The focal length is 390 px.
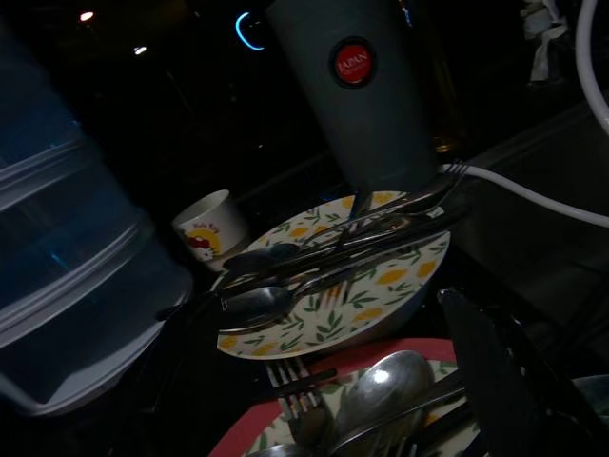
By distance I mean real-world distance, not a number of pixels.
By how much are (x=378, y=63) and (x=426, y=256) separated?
223 millimetres

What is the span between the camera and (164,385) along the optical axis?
2.80 inches

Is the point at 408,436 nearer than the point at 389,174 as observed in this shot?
Yes

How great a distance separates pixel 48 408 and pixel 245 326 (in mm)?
275

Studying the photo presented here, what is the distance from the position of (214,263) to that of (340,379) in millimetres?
286

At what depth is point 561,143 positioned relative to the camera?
17.60 inches

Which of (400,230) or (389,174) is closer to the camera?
(400,230)

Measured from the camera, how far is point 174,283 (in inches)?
18.71

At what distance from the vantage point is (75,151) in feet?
1.22

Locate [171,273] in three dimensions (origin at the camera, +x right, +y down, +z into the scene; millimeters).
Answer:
(-177, 57, 494)

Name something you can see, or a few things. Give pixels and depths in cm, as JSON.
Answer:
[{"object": "lemon-patterned bowl", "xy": [401, 285], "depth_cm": 22.2}, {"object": "grey tumbler", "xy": [352, 86], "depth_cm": 37.5}]

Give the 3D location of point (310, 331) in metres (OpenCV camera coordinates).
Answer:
(0.000, 0.059, 0.223)

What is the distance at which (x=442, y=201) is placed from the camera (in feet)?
0.87

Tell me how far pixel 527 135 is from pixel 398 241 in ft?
1.04

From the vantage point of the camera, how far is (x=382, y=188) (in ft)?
1.42

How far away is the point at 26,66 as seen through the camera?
1.216ft

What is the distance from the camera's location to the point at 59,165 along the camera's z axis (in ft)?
1.16

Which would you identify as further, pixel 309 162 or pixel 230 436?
pixel 309 162
